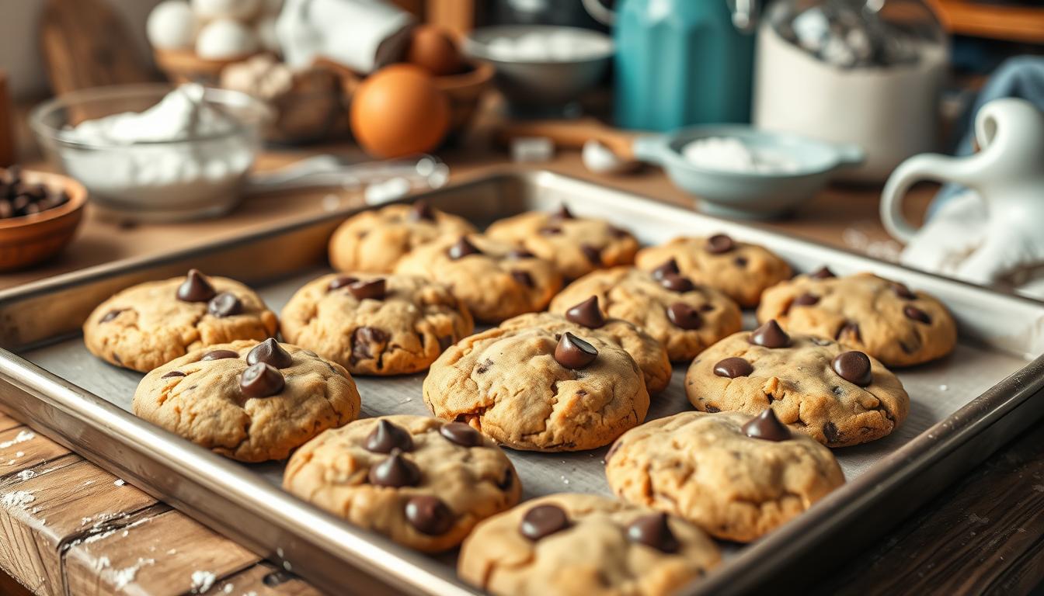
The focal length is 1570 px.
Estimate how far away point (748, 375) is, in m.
0.676
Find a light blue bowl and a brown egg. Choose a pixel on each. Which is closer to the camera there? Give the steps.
Light blue bowl: at (749, 184), depth ~ 84.7 cm
Brown egg: at (399, 112), depth ~ 93.2 cm
Compare the depths: 84.7 < 93.2
Closer: light blue bowl
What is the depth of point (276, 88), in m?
0.959
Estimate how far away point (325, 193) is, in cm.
93.9
